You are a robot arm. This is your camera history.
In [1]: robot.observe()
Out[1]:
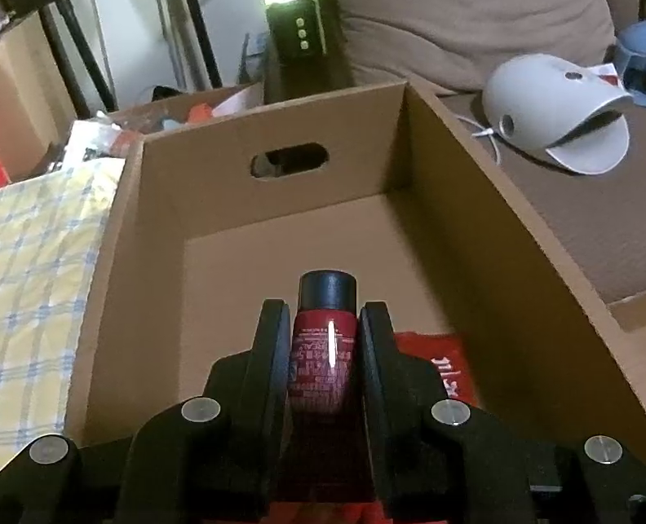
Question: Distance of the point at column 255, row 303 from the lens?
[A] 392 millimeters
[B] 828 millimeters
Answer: [A]

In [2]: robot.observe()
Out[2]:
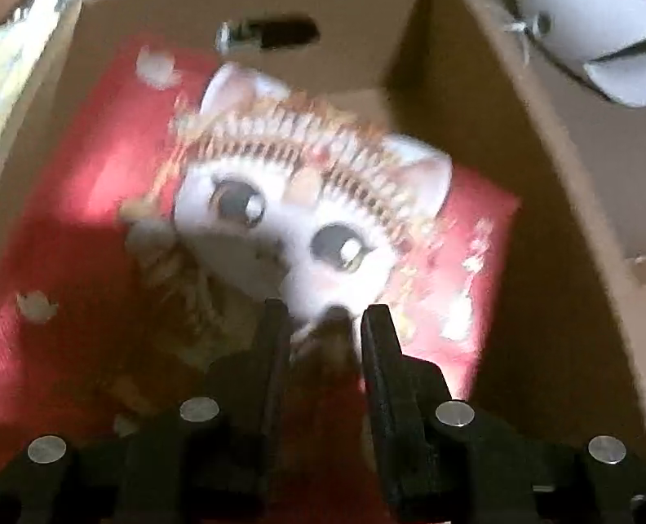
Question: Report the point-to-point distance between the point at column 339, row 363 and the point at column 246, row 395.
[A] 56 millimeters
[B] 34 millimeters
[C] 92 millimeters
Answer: [A]

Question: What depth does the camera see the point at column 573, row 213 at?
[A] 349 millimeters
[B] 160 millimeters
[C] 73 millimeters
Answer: [B]

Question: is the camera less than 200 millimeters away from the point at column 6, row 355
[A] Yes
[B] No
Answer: [A]

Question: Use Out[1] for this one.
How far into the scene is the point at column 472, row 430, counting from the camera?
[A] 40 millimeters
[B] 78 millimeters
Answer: [B]

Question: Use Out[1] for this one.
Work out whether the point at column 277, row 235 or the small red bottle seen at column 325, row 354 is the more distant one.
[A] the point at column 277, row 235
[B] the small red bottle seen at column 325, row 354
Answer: [A]

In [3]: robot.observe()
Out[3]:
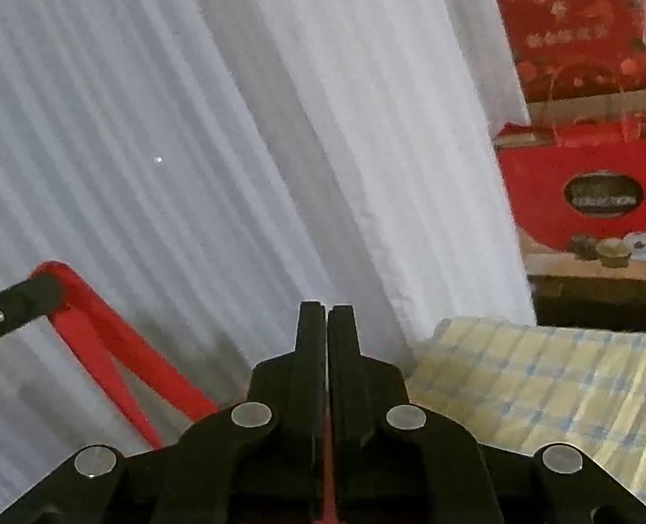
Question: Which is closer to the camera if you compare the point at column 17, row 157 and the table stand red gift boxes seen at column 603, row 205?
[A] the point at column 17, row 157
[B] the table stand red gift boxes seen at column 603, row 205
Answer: [A]

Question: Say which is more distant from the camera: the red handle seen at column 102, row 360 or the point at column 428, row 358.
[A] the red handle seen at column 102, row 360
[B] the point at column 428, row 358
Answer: [B]

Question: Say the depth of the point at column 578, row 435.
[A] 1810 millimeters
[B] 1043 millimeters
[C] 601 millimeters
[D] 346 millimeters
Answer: [D]

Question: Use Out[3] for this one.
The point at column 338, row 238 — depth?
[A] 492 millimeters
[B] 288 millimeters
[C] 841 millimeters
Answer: [A]

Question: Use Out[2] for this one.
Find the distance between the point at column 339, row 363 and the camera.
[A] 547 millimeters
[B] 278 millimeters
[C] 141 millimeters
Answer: [C]

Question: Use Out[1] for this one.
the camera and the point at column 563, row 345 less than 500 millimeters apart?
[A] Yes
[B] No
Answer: [A]

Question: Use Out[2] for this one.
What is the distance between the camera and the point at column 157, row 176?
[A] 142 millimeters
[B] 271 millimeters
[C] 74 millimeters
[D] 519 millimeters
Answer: [A]

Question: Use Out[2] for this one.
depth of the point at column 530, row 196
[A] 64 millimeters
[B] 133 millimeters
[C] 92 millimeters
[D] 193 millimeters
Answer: [D]

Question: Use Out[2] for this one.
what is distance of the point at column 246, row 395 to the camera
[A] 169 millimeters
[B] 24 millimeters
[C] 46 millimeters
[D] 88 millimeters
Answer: [D]

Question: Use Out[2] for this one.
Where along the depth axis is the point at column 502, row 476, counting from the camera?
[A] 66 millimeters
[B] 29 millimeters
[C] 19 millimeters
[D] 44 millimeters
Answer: [A]

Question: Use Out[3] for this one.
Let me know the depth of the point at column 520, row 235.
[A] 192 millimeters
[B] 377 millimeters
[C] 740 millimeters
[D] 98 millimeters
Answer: [C]

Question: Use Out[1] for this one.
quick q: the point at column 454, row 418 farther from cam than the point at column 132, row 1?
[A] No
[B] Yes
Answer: [A]

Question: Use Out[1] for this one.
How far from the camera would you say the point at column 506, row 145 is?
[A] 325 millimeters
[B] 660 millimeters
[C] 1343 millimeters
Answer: [B]

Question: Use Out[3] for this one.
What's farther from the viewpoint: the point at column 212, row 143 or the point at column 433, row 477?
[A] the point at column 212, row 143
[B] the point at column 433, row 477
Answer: [A]

